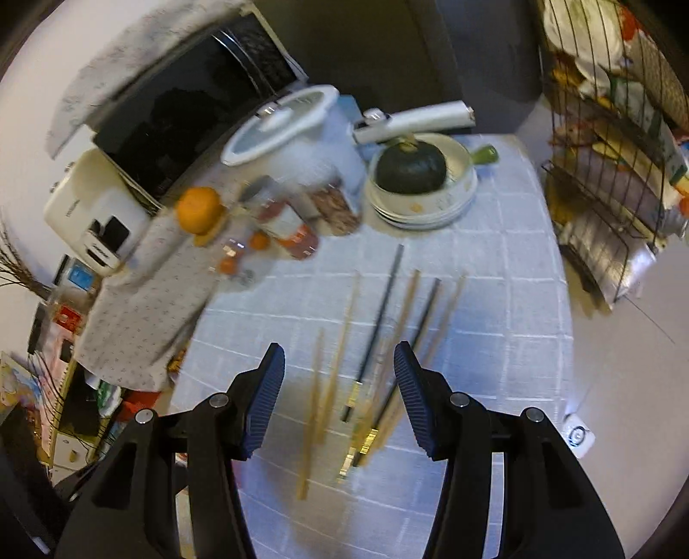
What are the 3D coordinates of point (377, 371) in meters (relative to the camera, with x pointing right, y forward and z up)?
(0.045, 0.303, -0.104)

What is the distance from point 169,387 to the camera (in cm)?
69.7

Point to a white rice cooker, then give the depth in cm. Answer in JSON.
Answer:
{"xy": [292, 142], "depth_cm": 33.4}

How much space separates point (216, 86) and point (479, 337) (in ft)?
2.148

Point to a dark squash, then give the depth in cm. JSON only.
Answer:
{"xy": [408, 172], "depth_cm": 30.6}

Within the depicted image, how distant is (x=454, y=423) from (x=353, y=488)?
258 mm

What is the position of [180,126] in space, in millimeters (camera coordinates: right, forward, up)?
(-334, 408, 332)

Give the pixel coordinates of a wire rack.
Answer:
(611, 150)

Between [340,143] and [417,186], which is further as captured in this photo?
[340,143]

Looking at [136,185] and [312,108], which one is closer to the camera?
[312,108]

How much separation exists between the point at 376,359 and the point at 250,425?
0.833ft

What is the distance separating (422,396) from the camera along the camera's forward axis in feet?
0.272

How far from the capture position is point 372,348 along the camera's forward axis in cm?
32.0

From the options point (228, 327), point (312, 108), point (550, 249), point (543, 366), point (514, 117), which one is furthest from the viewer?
point (514, 117)

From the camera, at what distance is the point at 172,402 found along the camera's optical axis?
16.43 inches

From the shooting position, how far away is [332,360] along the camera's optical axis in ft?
1.098

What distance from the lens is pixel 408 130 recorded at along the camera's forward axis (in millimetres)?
364

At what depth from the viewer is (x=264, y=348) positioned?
1.273ft

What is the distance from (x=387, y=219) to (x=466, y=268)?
5.26 inches

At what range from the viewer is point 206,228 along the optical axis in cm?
37.9
